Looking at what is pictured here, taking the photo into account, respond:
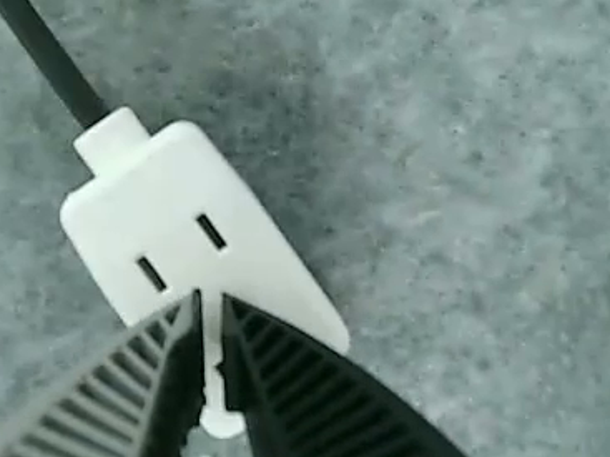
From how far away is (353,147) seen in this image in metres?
0.121

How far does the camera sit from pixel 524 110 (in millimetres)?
122

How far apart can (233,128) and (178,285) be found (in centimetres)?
2.6

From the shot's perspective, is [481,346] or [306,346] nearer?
[306,346]

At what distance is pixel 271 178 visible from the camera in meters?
0.121

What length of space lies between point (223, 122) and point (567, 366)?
0.073 meters

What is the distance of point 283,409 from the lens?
0.093 m

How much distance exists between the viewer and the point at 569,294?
0.432 feet

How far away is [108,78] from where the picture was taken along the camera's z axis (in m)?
0.116

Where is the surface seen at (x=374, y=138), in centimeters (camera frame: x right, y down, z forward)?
(1.1, -1.4, 12.1)

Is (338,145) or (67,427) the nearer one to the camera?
(67,427)

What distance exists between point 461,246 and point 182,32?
0.057 m

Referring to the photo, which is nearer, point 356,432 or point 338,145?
point 356,432

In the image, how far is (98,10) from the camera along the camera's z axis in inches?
4.43

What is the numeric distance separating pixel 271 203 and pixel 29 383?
0.048m

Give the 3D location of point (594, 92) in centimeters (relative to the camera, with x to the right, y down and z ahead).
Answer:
(4.6, -2.2, 12.2)

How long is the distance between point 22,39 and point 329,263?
0.197 ft

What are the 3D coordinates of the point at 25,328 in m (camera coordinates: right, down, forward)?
(-0.045, 0.016, 0.120)

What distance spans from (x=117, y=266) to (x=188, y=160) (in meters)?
0.020

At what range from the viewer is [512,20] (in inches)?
4.64

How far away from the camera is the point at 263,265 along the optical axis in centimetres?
12.1
